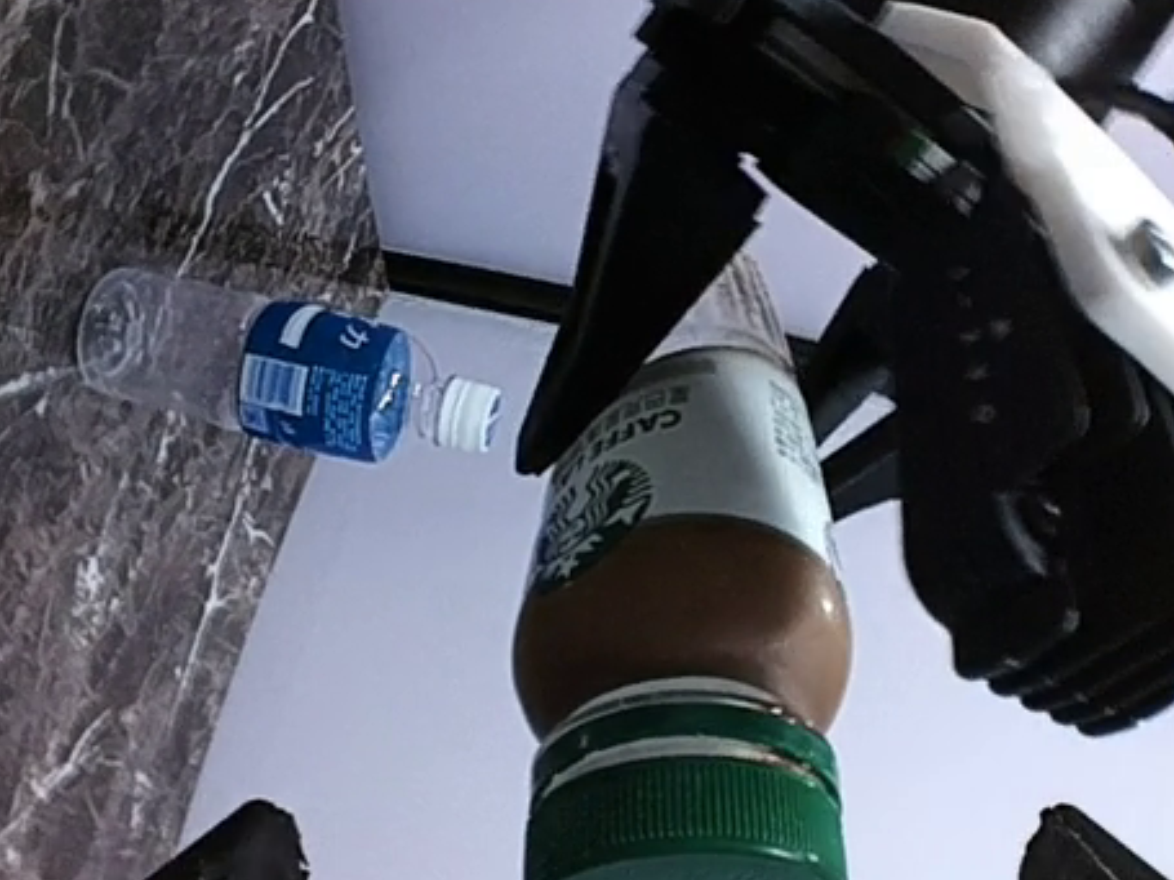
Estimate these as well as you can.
Planning a pinch grasp: is the short bottle at 316,378 narrower than the 3 cm finger gap?
A: No
B: Yes
A

